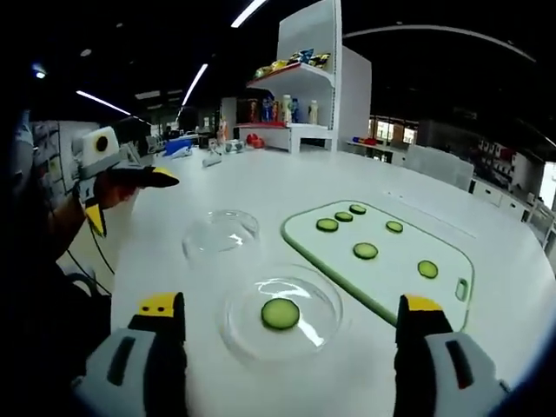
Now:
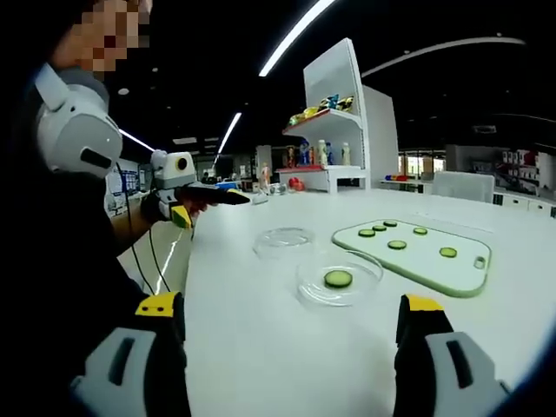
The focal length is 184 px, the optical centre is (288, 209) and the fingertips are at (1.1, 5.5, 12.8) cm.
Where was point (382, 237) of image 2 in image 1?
[347, 234]
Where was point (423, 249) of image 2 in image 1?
[398, 262]
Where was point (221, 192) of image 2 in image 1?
[149, 172]
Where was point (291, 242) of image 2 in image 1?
[230, 237]
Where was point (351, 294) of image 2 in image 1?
[296, 342]
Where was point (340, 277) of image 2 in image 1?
[282, 312]
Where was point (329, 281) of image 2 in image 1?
[267, 319]
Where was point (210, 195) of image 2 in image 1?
[137, 177]
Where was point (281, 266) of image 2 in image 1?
[214, 277]
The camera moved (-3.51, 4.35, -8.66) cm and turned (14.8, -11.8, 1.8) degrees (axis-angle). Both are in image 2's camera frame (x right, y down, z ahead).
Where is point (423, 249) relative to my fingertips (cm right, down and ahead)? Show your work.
Same point in image 1: (398, 262)
Lens distortion: noticeable, but triangulation still works here
With the camera's turn undone = (398, 262) rotated by (-14.8, 11.8, -1.8) degrees = (482, 330)
Shift in y = 330 − 249 = 81 px
Pixels from centre = 330 − 209 = 121 px
Depth = (focal length × move down − pixels from centre × move ahead) ÷ shift = (184 × 4.35 − 121 × (-8.66)) ÷ 81 = (800.4 − (-1047.86)) ÷ 81 = 1848.26 ÷ 81 = 22.8 cm
Right of the camera ≈ 21.4 cm
Down from the camera ≈ 6.4 cm
Offset = (right, down, depth) − fingertips = (21.4, 6.4, 22.8) − (1.1, 5.5, 12.8) = (20.3, 0.9, 10.0) cm
If I closed now, would that point be between the fingertips? no
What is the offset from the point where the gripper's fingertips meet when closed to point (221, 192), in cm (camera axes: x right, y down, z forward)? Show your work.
Same point in image 1: (149, 172)
Lens distortion: too large to triangulate
Depth by eye ≈ 33.0 cm
Right of the camera ≈ -12.6 cm
Down from the camera ≈ -3.2 cm
Offset = (right, down, depth) − fingertips = (-12.6, -3.2, 33.0) − (1.1, 5.5, 12.8) = (-13.7, -8.7, 20.2) cm
If I closed now, would that point be between the fingertips? no
